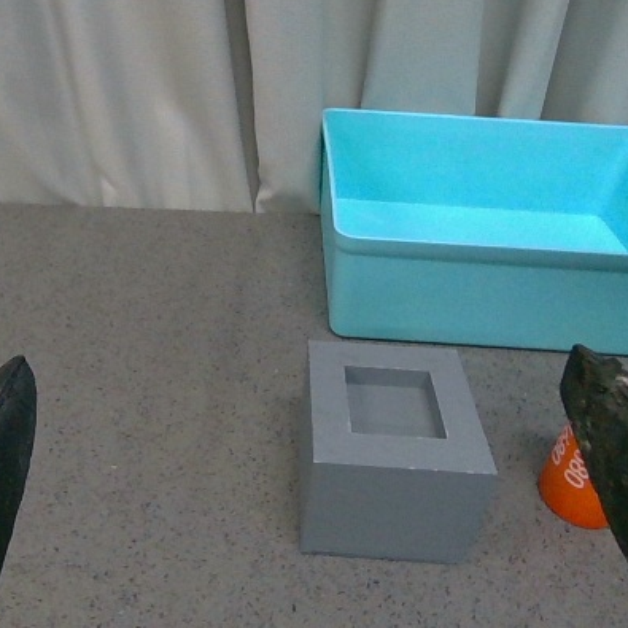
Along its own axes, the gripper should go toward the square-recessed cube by 2.8 inches right and 7.1 inches down.
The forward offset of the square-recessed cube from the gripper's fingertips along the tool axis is 5.5 inches.
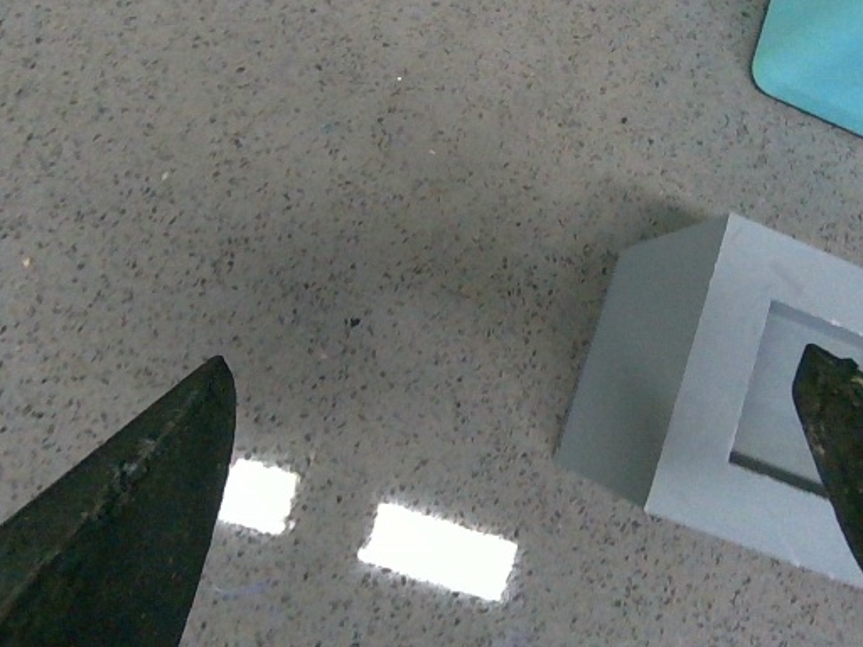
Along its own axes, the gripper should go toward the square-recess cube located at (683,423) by 2.2 inches right and 2.7 inches down.
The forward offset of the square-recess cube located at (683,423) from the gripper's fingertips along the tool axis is 2.3 inches.
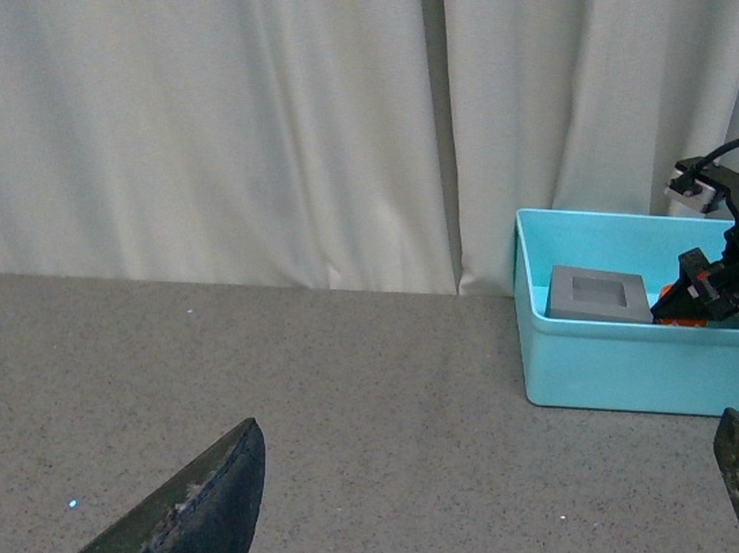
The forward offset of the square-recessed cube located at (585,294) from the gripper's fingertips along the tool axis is 15.4 inches.
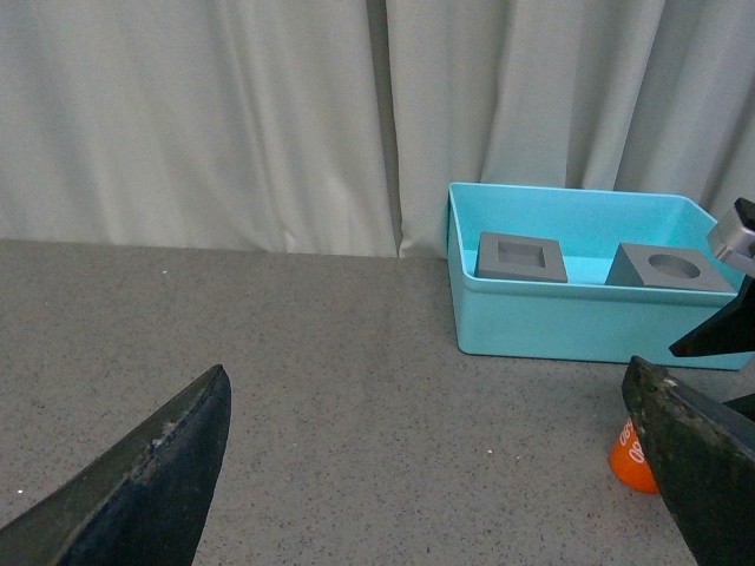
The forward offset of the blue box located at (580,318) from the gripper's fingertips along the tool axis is 12.0 inches.
